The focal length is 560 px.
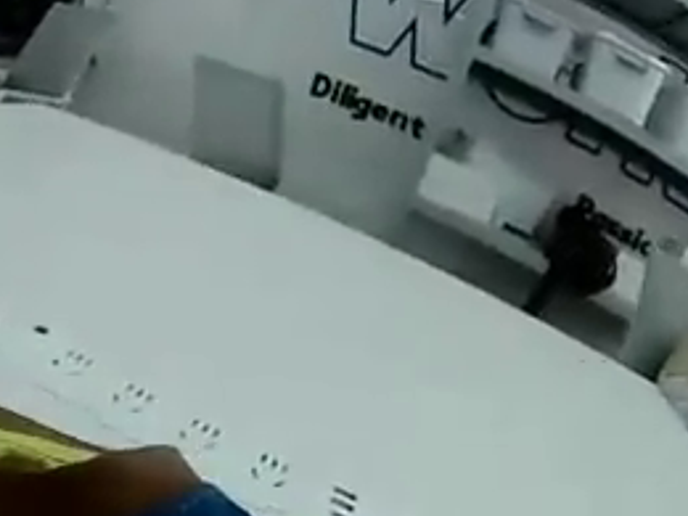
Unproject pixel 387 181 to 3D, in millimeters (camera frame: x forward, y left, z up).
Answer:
(2463, -198, 338)

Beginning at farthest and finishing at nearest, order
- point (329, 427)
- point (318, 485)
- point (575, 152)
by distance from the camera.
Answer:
point (575, 152) → point (329, 427) → point (318, 485)

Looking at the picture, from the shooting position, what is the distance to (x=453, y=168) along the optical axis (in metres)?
1.844

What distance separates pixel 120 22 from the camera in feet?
7.374

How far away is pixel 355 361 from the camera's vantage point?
0.439 meters

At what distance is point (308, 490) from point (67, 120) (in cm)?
79.3

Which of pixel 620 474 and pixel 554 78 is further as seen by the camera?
pixel 554 78

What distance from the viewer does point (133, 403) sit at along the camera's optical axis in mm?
276

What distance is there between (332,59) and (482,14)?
0.901 m

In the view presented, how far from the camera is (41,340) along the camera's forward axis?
0.943ft

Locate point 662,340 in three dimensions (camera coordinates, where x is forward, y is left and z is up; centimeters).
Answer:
(133.1, -87.7, -19.7)

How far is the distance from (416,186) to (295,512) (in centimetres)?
165.8

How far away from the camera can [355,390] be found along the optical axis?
0.394 metres

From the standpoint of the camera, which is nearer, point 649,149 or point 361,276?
point 361,276

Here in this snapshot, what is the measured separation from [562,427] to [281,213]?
465mm

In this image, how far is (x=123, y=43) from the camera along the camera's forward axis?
227.9 centimetres

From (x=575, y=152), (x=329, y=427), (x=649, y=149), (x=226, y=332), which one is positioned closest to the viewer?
(x=329, y=427)

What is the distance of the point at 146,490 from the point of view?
12.5cm

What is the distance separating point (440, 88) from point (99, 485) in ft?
7.934

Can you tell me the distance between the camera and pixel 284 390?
35.3 cm

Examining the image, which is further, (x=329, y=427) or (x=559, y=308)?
(x=559, y=308)

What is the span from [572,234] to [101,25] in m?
1.812

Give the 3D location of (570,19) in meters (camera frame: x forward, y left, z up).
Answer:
(2.177, -1.035, 1.047)
